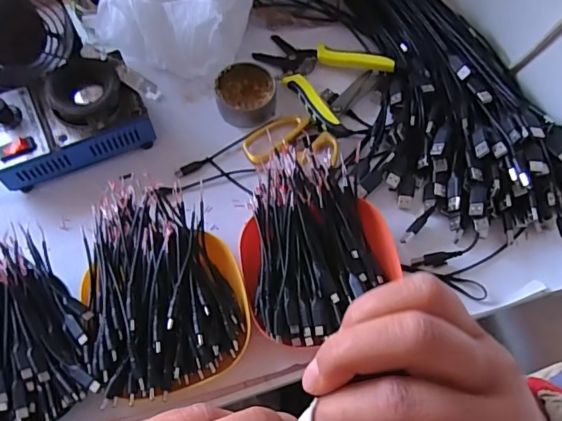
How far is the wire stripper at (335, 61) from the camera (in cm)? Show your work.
Edge pixels: (253, 55), (396, 67)
Actual span ≈ 15.5 cm
Span in pixels = sqrt((396 - 253)^2 + (67 - 55)^2) = 144 px
Focal length ≈ 480 px
Distance = focal length * actual span / span in pixels = 480 * 15.5 / 144 = 51.7 cm
